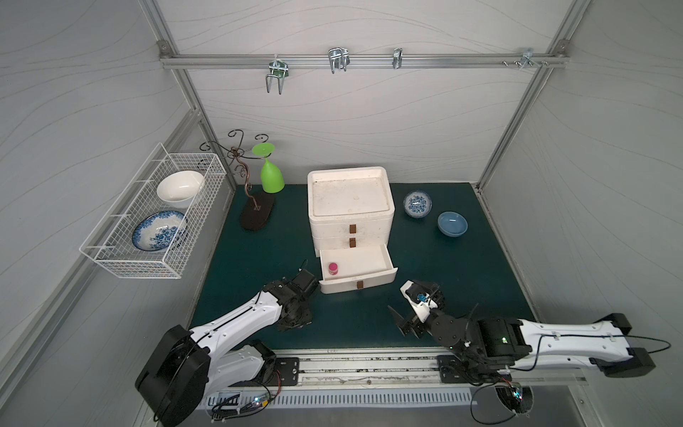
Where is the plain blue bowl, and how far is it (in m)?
(453, 224), 1.076 m
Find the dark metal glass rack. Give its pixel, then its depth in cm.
(253, 216), 110.1 cm
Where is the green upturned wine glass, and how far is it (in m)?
(271, 180), 0.945 m
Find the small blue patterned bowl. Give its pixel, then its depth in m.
(418, 204), 1.138 m
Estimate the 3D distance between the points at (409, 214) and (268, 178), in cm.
59.7
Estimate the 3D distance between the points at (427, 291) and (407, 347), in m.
0.244
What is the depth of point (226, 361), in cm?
54.5
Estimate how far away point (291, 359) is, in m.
0.764
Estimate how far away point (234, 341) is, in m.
0.487
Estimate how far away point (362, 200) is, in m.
0.861
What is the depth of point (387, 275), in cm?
86.6
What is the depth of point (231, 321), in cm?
49.0
